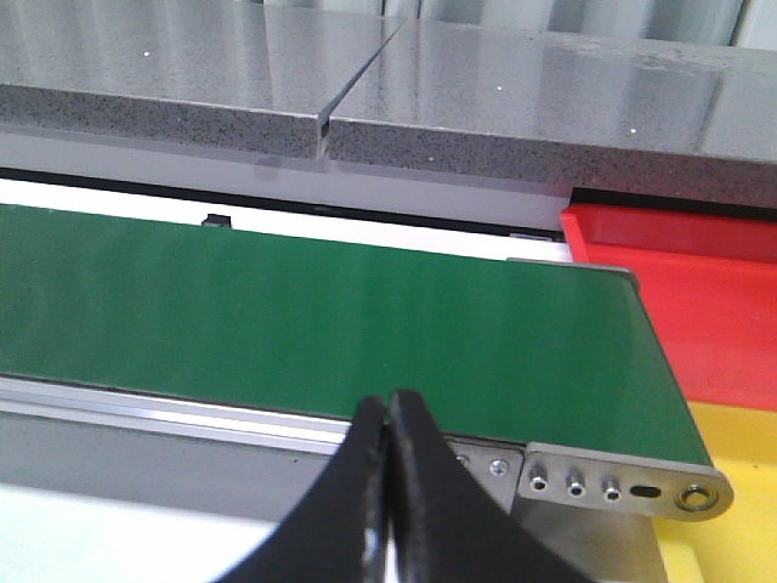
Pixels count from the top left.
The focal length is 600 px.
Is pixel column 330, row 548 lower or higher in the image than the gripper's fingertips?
Pixel column 330, row 548 is lower in the image.
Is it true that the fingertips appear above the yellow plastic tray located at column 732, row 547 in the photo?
Yes.
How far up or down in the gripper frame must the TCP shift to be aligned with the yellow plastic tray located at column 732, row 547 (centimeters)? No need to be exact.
Should be 15 cm down.
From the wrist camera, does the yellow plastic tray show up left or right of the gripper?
Right.
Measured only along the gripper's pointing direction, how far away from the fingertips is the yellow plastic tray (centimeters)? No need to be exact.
12 cm forward.
